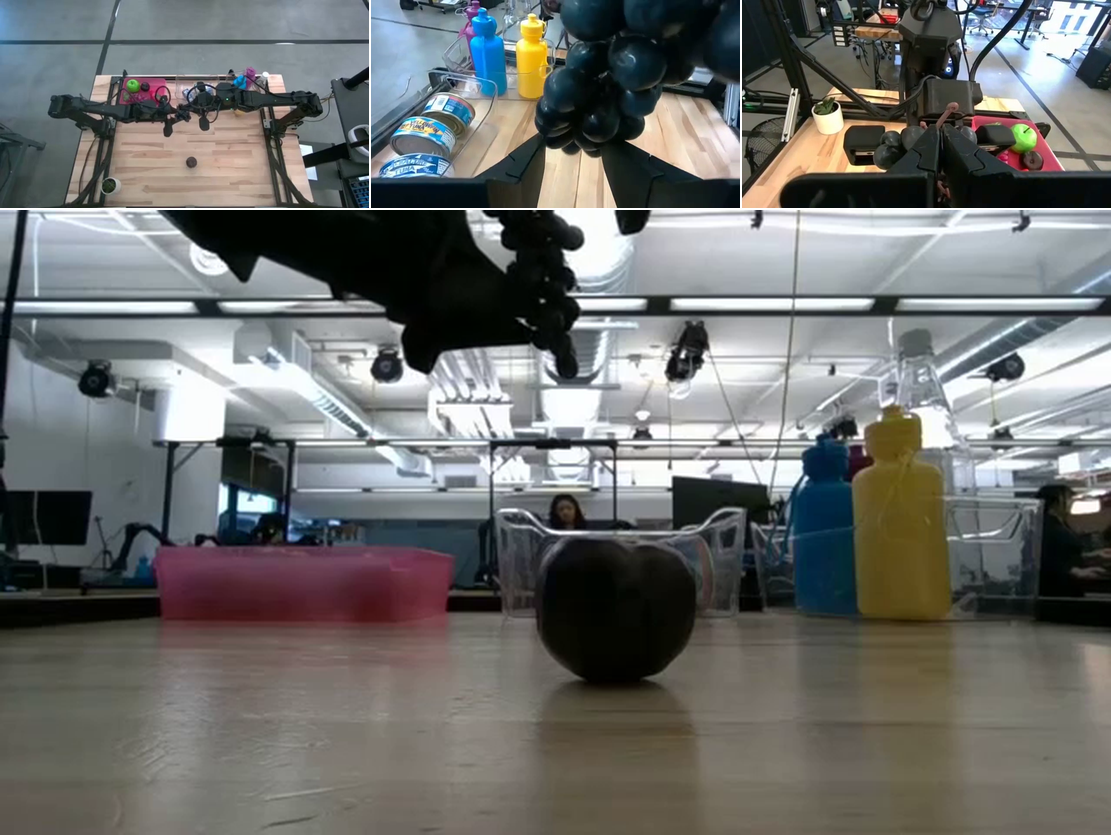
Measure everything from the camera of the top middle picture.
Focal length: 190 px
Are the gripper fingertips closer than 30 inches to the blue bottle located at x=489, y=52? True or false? true
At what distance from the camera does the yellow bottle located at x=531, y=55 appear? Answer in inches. 16.0
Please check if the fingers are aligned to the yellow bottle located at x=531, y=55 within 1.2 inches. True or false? false
